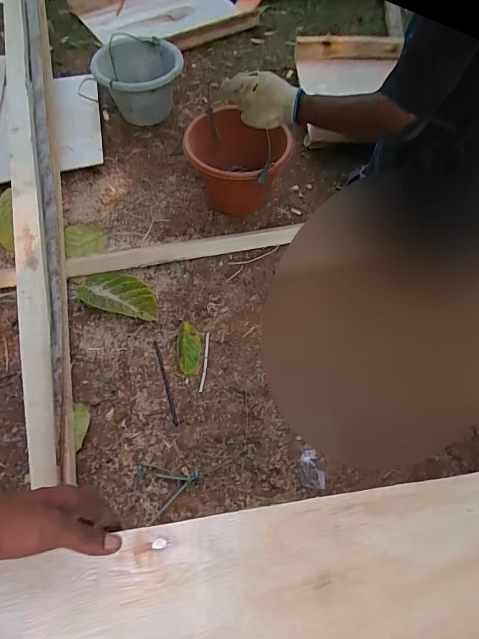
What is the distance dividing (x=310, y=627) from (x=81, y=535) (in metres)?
0.276

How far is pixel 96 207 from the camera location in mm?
1069

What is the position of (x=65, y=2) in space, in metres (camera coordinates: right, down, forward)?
(-0.683, -1.243, 1.573)

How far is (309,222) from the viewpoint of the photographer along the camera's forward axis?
893 mm

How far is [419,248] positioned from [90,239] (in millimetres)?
767

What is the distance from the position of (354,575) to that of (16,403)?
0.694m

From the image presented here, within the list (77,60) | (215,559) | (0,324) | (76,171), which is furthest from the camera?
(77,60)

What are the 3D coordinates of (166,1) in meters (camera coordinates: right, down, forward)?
(-0.315, -1.367, 1.723)

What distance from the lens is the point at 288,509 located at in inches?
19.02

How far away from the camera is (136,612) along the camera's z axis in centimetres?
37.9

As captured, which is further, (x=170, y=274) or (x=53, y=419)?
(x=170, y=274)

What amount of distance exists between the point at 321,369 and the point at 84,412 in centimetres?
51.5

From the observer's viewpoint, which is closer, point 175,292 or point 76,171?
point 175,292

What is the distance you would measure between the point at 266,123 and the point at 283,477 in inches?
27.75

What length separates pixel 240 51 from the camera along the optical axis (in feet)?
5.173

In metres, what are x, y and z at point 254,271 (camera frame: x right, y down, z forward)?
(0.037, -0.116, 0.968)

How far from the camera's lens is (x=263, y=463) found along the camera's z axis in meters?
0.764

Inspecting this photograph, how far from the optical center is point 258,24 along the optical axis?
1526mm

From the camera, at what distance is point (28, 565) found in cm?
36.2

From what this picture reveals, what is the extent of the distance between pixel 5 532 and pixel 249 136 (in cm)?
90.8

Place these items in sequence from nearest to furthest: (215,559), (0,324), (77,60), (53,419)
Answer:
(215,559) < (53,419) < (0,324) < (77,60)

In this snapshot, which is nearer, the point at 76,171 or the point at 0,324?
the point at 0,324

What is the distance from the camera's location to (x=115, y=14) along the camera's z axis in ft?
5.226
